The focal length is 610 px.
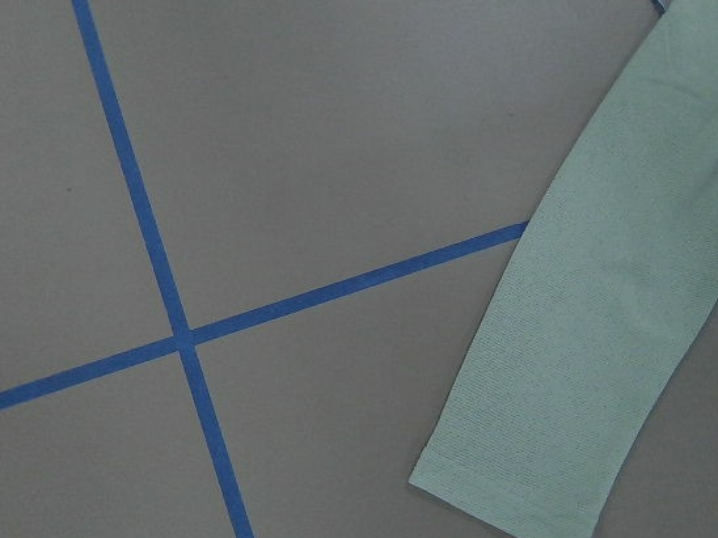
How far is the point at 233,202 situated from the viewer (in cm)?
39.8

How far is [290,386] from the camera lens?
1.256ft

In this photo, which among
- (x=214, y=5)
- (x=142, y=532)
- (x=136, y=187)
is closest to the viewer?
(x=142, y=532)

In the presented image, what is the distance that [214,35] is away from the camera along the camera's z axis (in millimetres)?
416

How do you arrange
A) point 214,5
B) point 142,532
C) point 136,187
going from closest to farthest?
point 142,532
point 136,187
point 214,5

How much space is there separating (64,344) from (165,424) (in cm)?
7.8

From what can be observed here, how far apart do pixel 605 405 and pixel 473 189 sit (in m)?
0.17

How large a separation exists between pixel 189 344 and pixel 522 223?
234mm

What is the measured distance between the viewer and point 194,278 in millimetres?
388

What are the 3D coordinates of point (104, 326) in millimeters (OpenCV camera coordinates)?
(-156, 35, 378)

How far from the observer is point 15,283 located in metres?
0.38

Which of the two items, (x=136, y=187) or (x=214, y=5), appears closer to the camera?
(x=136, y=187)

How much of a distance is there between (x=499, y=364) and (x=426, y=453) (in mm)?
75

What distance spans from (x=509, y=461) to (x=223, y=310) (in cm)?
20.6

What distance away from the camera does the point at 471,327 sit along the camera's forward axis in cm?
40.1

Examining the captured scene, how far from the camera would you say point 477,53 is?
17.08 inches

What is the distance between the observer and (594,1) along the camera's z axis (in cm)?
45.1

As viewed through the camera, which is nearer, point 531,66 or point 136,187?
point 136,187

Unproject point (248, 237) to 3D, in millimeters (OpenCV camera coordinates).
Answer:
(-71, -20, 396)

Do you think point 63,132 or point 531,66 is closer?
point 63,132

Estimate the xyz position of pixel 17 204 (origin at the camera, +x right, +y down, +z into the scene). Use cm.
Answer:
(-21.1, -4.0, 38.4)

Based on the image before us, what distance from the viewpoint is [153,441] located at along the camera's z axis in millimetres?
370

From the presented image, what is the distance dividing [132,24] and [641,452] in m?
0.44
